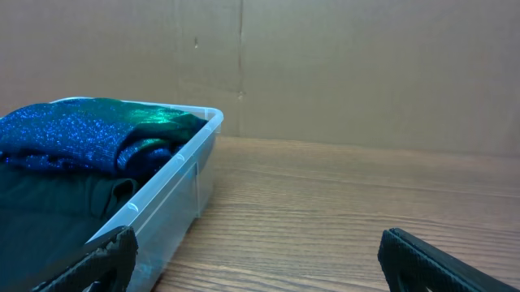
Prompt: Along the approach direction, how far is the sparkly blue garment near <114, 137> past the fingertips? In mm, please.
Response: 165

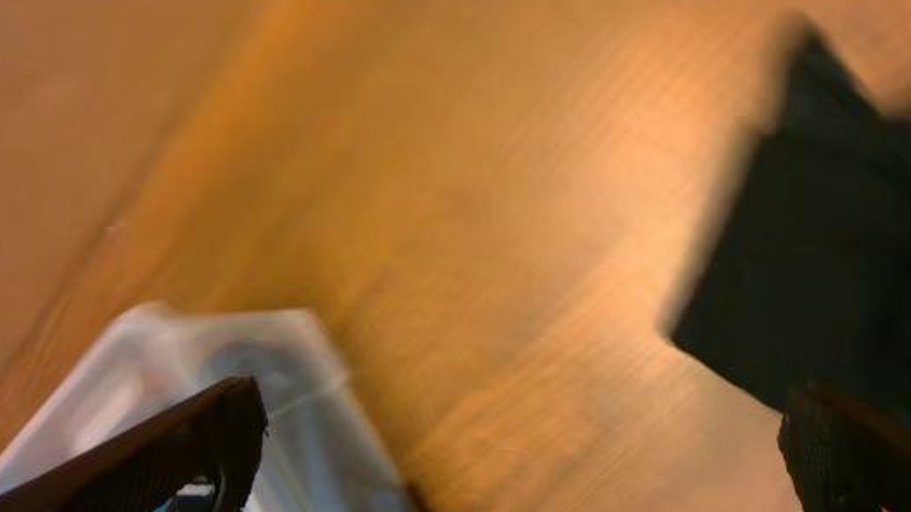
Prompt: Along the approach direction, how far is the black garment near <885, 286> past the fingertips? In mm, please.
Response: 186

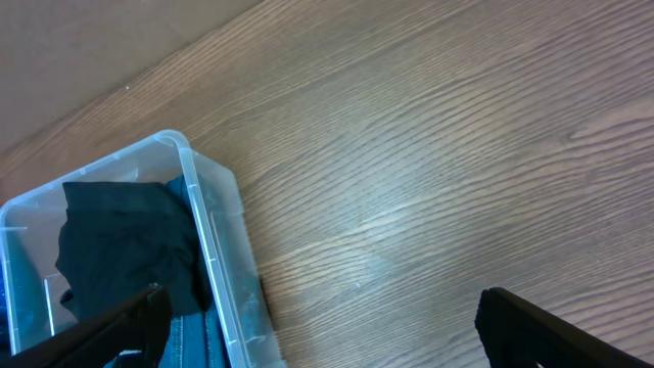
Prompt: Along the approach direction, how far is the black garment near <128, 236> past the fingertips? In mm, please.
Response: 249

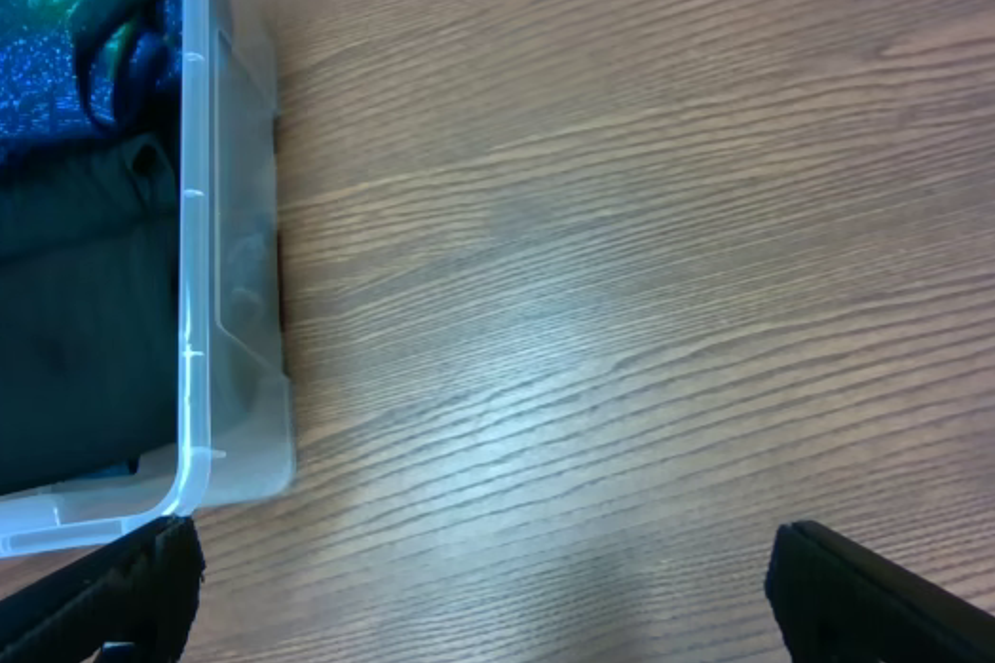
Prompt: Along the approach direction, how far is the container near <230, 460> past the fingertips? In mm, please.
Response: 161

